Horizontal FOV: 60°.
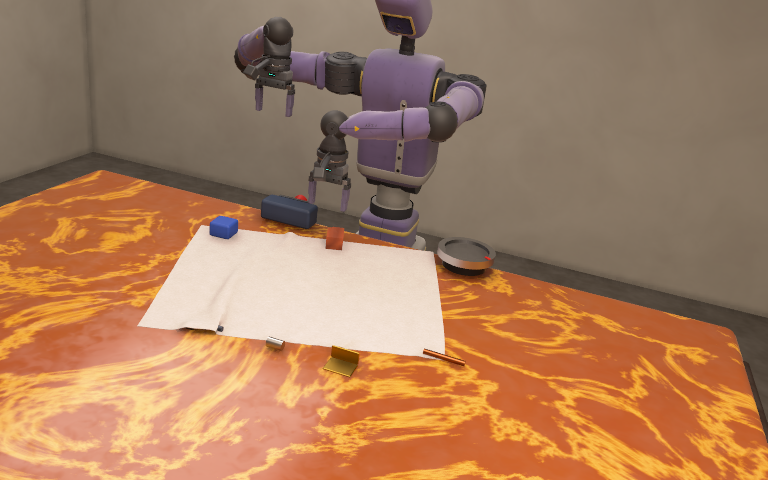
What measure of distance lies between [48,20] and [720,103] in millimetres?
3341

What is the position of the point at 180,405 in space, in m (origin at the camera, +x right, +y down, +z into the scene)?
(-0.296, 0.241, 0.978)

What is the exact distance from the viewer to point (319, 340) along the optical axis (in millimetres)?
1177

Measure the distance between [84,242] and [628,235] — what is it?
2.578m

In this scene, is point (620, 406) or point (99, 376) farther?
point (620, 406)

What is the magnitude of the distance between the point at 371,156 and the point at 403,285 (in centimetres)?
46.9

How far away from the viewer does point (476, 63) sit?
3.188 meters

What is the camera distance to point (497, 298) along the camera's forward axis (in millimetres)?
1407

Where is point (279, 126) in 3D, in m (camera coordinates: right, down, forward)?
(-0.566, -0.615, 3.640)

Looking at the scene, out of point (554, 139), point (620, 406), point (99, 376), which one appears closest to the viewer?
point (99, 376)

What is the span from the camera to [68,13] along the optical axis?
3.664 metres

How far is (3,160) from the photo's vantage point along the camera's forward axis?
348.6 cm

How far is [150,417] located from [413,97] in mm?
984

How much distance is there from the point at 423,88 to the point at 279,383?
84.5 cm

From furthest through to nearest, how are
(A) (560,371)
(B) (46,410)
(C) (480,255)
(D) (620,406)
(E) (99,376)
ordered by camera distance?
(C) (480,255) > (A) (560,371) > (D) (620,406) > (E) (99,376) > (B) (46,410)

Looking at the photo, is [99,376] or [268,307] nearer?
[99,376]

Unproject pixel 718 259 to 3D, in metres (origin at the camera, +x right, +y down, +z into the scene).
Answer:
(1.568, 0.091, 3.149)

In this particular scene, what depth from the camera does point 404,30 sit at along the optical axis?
1560mm

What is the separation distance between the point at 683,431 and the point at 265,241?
92.0 centimetres

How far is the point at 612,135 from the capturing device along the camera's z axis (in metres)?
3.106

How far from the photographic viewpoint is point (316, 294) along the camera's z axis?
132.6cm

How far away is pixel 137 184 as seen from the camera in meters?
1.737
